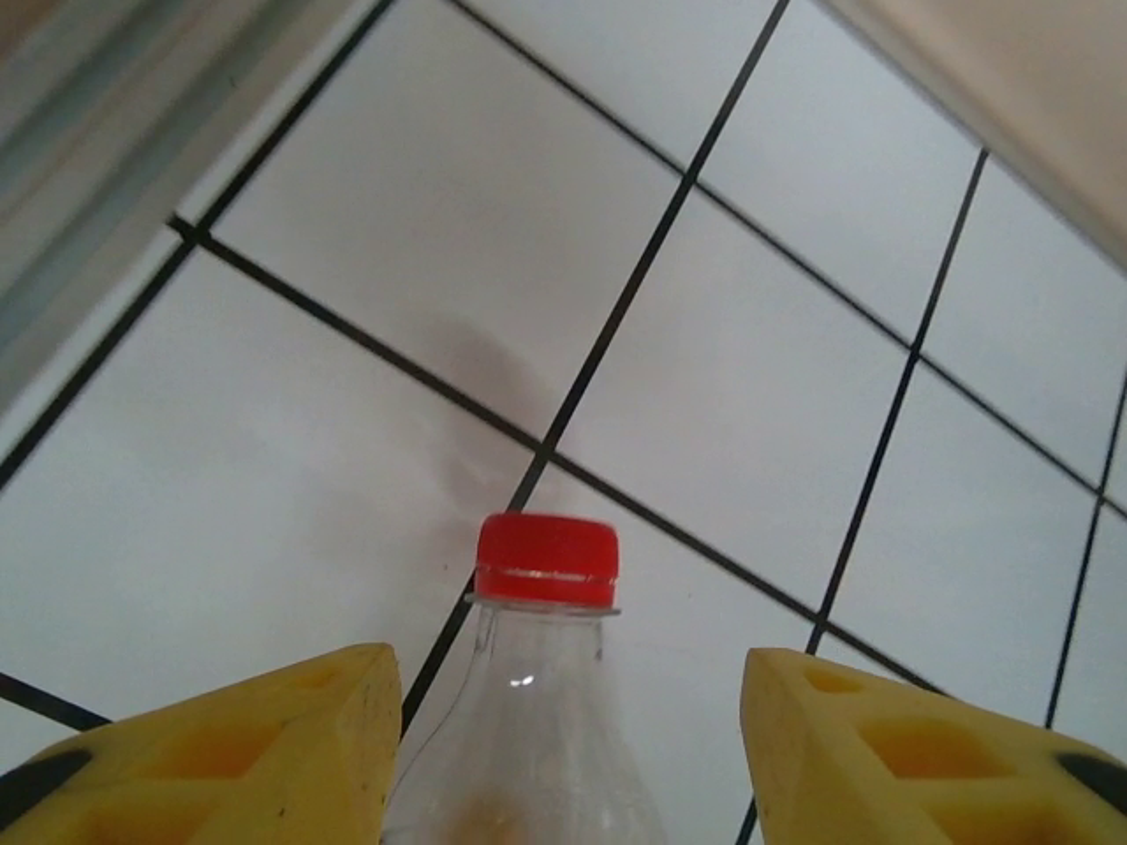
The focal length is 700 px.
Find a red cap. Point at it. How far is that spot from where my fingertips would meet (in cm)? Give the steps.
Where the fingertips would meet: at (570, 680), depth ≈ 9.4 cm
Red cap: at (550, 558), depth ≈ 13.8 cm
Forward = object depth - fingertip depth = 13.8 - 9.4 = 4.4 cm
Right of the fingertips ≈ -0.3 cm
Down from the fingertips ≈ -0.8 cm
Distance = √(forward² + right² + down²) = √(4.4² + (-0.3)² + (-0.8)²) = 4.5 cm
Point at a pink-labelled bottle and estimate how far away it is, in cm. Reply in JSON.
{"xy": [525, 764], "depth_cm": 16.9}
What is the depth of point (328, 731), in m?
0.069
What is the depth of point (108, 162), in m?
0.161
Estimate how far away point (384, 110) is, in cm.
18.6
